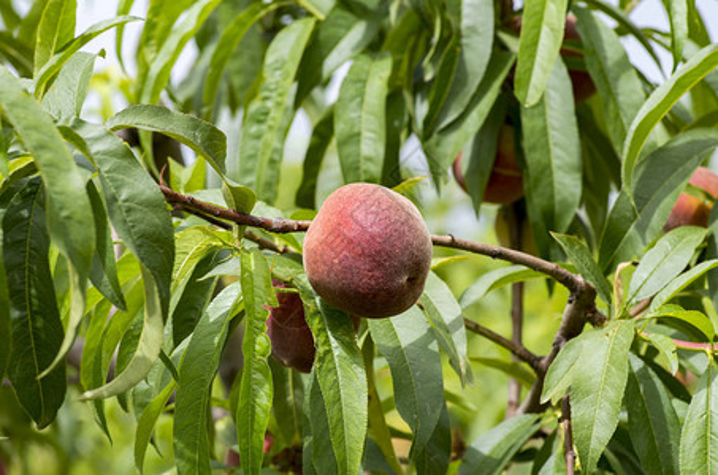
Planning a pinch grasp: is the ripe peach at (x=368, y=250) narrower than the 0.1 m finger gap? True or false?
true
Which of these is closer to the viewer: the thin twig at (x=512, y=258) or the tree branch at (x=506, y=344)?
the thin twig
How much jaw opening does the thin twig at (x=512, y=258) require (m)?
about 0.007 m
From this photo, how wide is the tree branch at (x=506, y=344) (m)?
about 0.005 m
What distance separates the ripe peach at (x=368, y=250) from the camera (m)?
about 0.671 m
